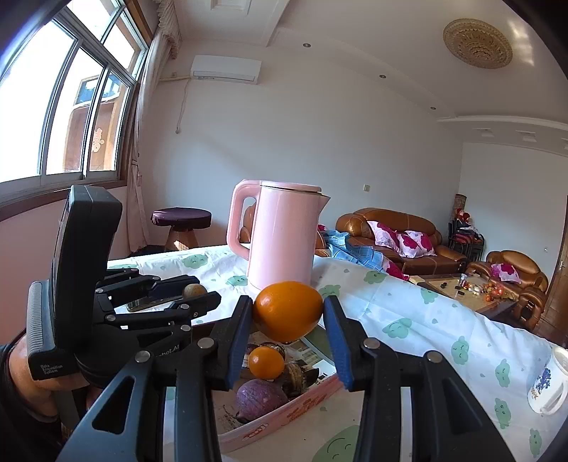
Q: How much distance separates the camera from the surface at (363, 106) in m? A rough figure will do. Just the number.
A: 2.5
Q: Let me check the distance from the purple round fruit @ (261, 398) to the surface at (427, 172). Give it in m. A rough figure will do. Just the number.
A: 4.0
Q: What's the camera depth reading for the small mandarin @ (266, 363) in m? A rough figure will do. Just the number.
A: 0.2
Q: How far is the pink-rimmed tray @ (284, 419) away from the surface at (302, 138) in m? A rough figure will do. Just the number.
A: 2.7
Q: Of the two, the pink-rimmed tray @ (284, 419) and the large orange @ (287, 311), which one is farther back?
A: pink-rimmed tray
